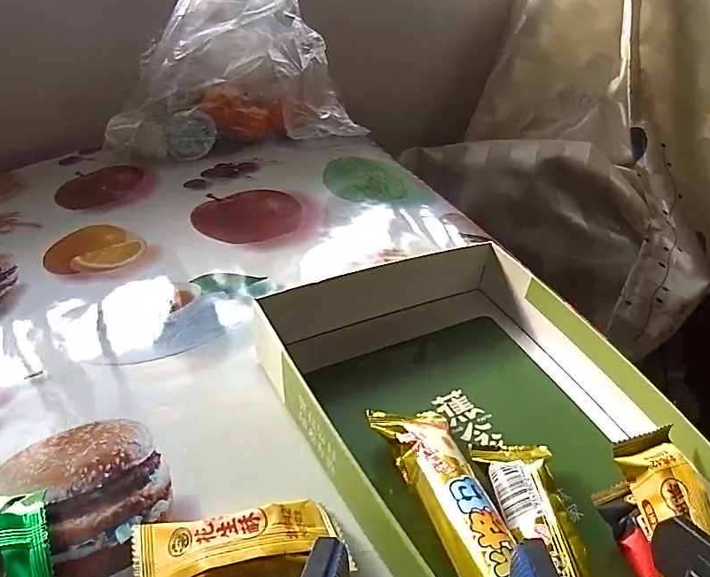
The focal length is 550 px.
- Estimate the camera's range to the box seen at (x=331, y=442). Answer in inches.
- Looking through the camera, the box seen at (x=331, y=442) is about 7.9 inches away.
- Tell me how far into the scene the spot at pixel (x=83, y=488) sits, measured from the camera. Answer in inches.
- From where the picture was taken, the spot at pixel (x=83, y=488) is about 8.1 inches away.
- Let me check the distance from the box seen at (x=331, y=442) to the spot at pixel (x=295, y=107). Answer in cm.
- Measured point to point, the box seen at (x=331, y=442) and the spot at pixel (x=295, y=107) are 33.5 centimetres apart.
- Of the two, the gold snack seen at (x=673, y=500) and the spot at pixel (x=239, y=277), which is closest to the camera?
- Out of the gold snack seen at (x=673, y=500) and the spot at pixel (x=239, y=277), closest to the camera is the gold snack seen at (x=673, y=500).
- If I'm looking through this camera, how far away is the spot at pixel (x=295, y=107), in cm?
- The depth of the spot at pixel (x=295, y=107) is 45.4 centimetres.
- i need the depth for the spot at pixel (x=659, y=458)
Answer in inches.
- In camera coordinates, the spot at pixel (x=659, y=458) has a depth of 7.4 inches.
